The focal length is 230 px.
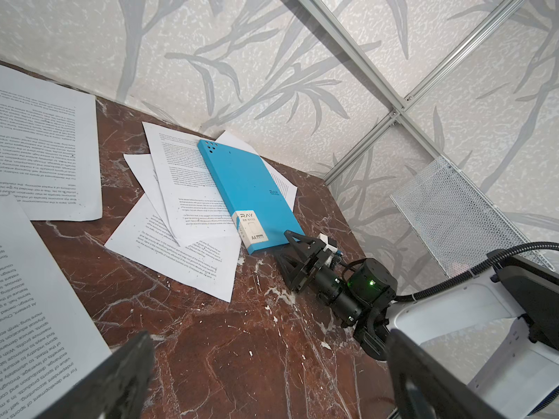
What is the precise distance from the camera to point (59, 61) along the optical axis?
0.45 m

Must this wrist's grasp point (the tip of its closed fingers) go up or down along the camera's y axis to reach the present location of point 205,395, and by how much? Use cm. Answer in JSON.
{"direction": "down", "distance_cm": 17.9}

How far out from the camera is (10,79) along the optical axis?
0.38 metres

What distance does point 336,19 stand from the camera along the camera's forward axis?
1.802ft

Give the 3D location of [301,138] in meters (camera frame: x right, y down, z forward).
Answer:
(0.076, -0.240, 0.853)

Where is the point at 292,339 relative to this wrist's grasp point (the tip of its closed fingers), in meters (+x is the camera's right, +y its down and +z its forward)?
(0.029, 0.181, 0.357)

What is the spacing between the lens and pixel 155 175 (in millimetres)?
461

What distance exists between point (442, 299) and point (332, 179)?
73.1cm

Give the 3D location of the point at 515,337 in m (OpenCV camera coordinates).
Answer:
(0.337, 0.172, 0.352)

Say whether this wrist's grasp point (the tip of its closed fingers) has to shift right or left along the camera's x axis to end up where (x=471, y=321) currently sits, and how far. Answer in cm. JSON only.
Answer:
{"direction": "right", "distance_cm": 28.5}

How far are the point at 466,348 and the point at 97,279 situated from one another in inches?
35.50

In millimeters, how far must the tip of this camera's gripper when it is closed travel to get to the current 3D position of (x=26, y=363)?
294

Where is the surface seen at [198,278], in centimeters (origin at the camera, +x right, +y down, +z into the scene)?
(-13.9, 11.0, 39.3)

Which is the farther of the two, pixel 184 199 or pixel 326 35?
pixel 326 35

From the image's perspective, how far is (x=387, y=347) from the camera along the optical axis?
9.6 cm

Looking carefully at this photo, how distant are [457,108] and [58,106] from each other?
1.05 meters

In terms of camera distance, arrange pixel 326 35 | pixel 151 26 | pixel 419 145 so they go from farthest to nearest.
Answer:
pixel 419 145 → pixel 326 35 → pixel 151 26

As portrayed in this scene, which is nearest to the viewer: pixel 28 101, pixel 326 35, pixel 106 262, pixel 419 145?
pixel 106 262

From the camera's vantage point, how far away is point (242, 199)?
56.3 centimetres

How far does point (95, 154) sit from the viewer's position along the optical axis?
398mm

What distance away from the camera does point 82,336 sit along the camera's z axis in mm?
260

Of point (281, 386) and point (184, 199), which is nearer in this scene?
point (281, 386)

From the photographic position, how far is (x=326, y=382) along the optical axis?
17.51 inches

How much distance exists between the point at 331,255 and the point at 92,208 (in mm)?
441

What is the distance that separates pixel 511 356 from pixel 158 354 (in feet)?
1.60

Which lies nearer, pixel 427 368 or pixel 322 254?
pixel 427 368

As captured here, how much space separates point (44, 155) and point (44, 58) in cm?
23.5
